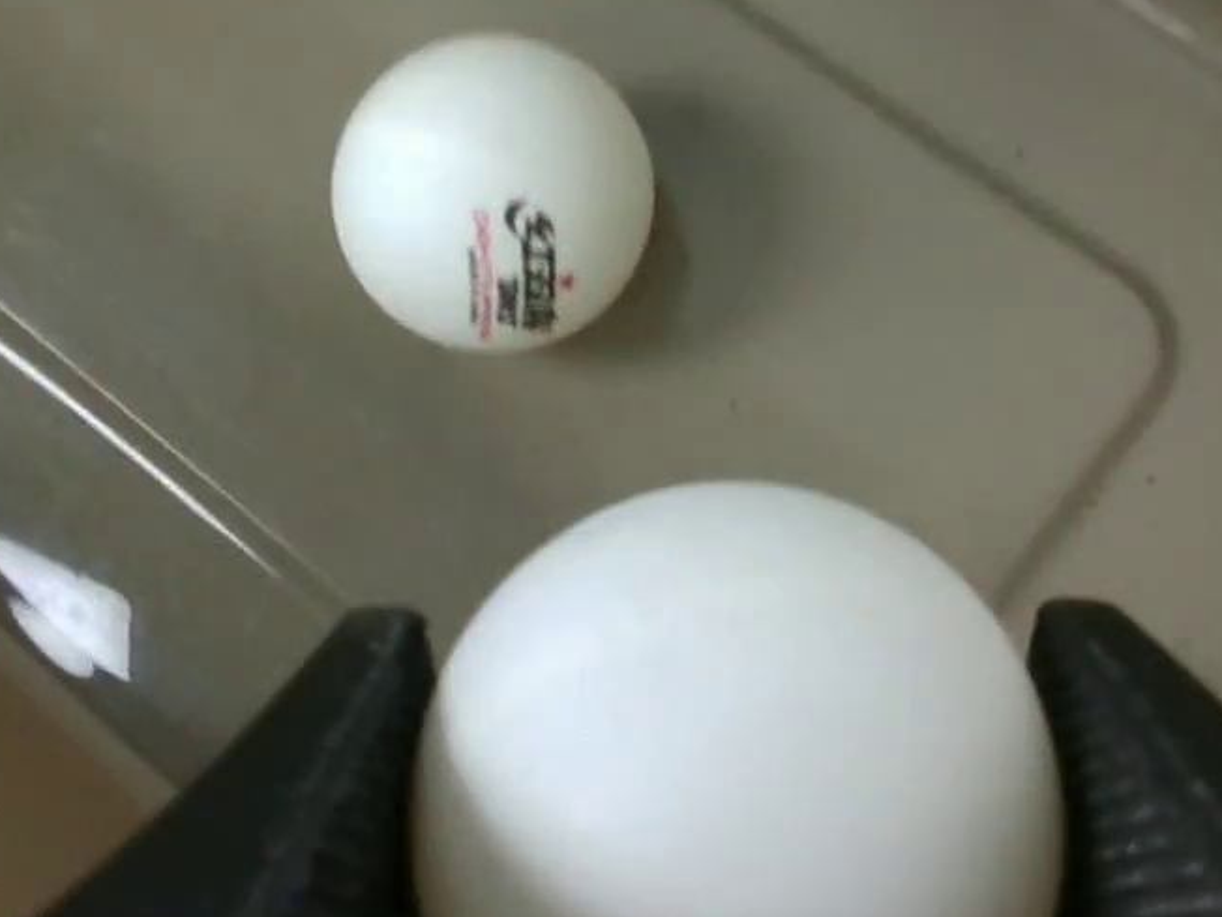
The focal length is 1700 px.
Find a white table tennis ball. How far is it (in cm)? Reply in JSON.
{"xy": [737, 743], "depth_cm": 8.3}
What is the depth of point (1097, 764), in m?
0.098
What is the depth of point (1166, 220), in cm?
22.0
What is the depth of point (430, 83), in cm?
19.5
